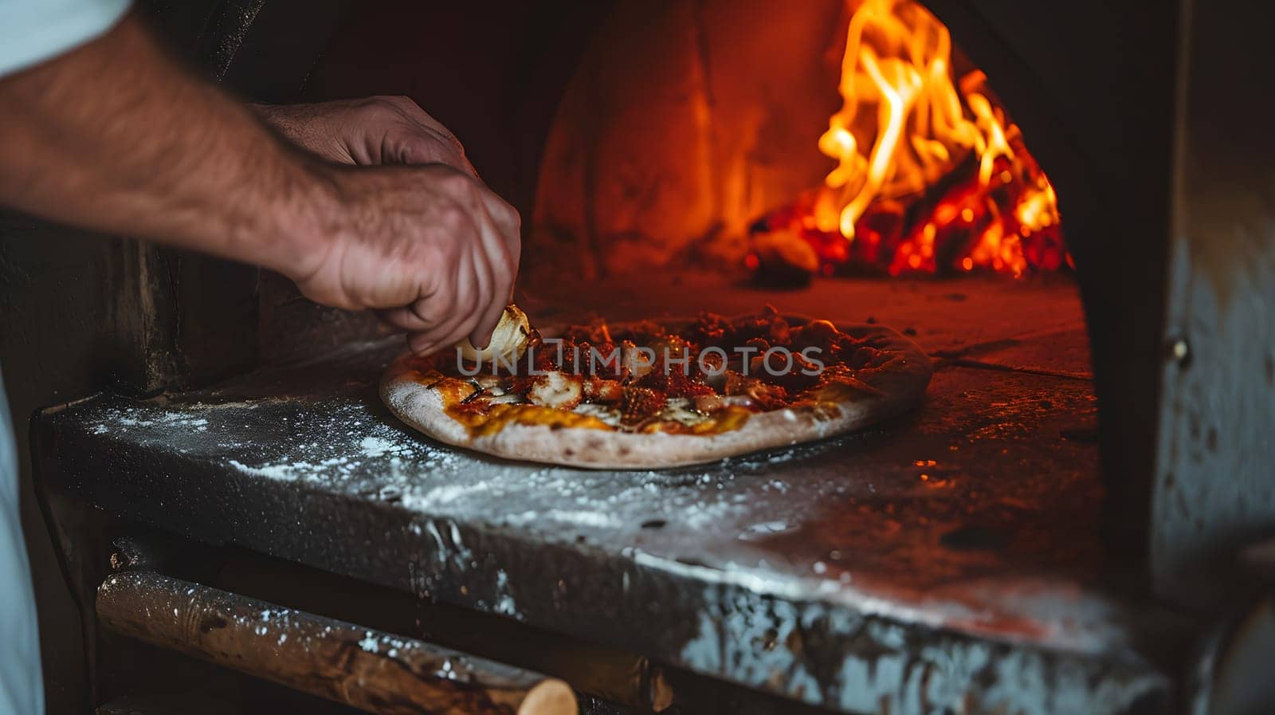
Let me know the depth of the pizza seen at (657, 386).
(A) 1027 mm
(B) 723 mm
(C) 509 mm
(D) 1459 mm
(B)
